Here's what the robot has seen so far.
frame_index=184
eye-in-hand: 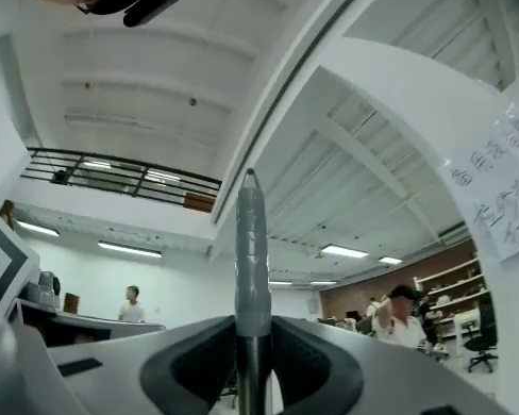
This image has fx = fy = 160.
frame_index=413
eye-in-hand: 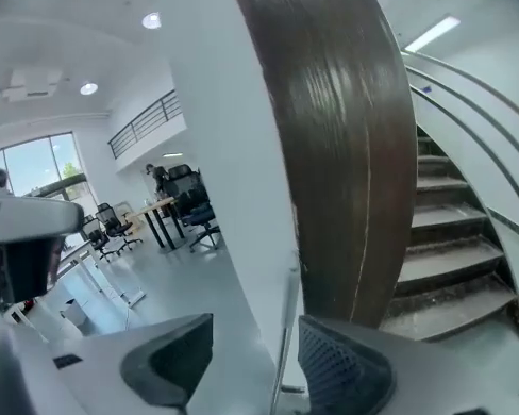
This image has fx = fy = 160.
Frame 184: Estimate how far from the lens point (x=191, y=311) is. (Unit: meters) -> The depth of point (x=191, y=311) is 2.50 m.
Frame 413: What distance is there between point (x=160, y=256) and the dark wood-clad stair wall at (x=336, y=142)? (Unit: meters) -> A straight line from point (x=160, y=256) to the dark wood-clad stair wall at (x=336, y=142) would be 2.60 m long.
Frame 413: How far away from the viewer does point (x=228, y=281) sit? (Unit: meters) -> The range from the camera to point (x=228, y=281) is 1.31 m.
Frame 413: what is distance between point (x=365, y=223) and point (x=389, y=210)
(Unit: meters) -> The vector from point (x=365, y=223) to point (x=389, y=210) has a length of 0.03 m.
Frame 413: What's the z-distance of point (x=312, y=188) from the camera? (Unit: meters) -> Point (x=312, y=188) sits 0.16 m from the camera.
